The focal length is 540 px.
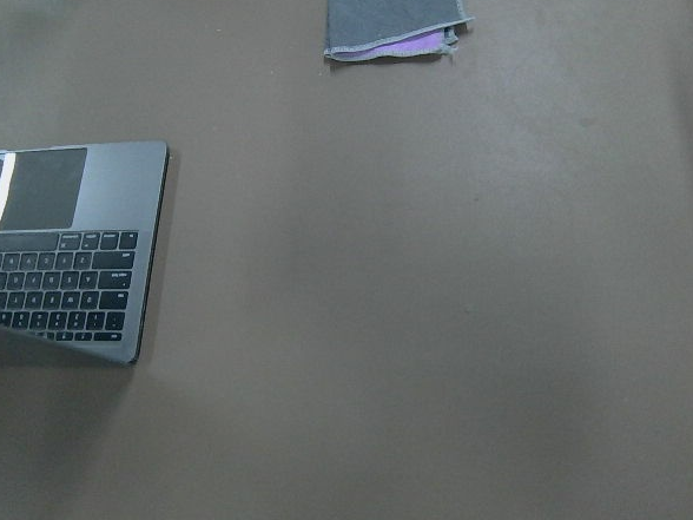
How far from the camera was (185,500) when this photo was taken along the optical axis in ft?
1.40

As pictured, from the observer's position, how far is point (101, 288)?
48.5 centimetres

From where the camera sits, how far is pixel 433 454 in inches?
15.78

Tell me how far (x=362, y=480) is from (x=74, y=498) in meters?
0.24

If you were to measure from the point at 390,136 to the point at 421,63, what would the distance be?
0.256 feet

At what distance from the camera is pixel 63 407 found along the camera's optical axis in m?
0.47

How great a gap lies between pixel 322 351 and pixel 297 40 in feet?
1.00

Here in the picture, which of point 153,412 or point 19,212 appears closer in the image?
point 153,412

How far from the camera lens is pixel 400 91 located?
0.49m

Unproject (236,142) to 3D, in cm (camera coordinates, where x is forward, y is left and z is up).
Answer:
(51.3, 10.4, 11.1)

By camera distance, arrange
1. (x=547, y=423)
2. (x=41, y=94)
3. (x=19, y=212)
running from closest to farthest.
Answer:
1. (x=547, y=423)
2. (x=19, y=212)
3. (x=41, y=94)

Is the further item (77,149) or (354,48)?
(77,149)

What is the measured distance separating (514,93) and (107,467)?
464 mm

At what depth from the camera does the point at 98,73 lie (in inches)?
22.54

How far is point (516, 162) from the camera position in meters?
0.45

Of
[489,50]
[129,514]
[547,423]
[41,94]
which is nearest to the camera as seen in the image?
[547,423]

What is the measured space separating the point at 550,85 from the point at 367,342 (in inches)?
10.64

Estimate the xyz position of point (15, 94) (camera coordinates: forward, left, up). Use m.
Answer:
(0.587, 0.358, 0.179)

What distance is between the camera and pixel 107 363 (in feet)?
1.55

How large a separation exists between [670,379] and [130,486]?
41.7 cm

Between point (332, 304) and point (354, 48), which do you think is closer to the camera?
point (332, 304)

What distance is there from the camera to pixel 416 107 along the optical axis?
1.593 feet

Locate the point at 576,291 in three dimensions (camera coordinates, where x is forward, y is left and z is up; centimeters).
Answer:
(41.3, -17.5, -2.4)
